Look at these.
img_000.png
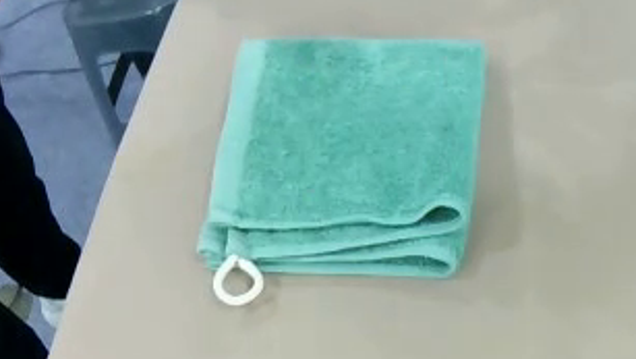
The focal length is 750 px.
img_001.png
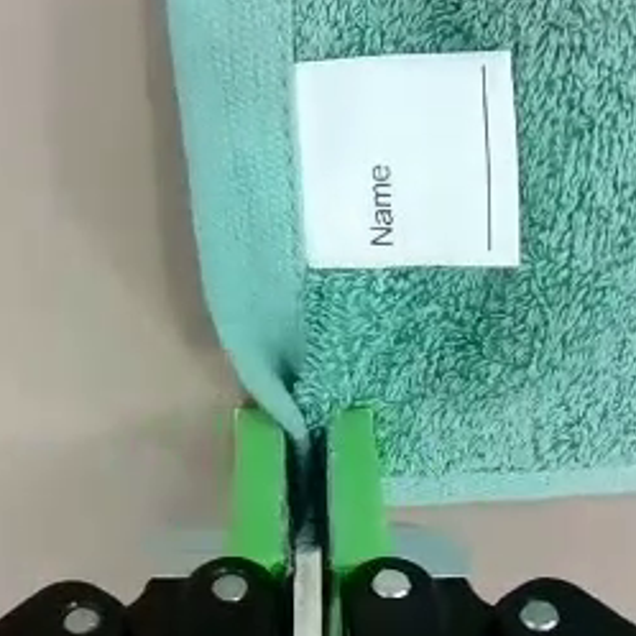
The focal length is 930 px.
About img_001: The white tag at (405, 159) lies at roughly 5.4 inches from the camera.
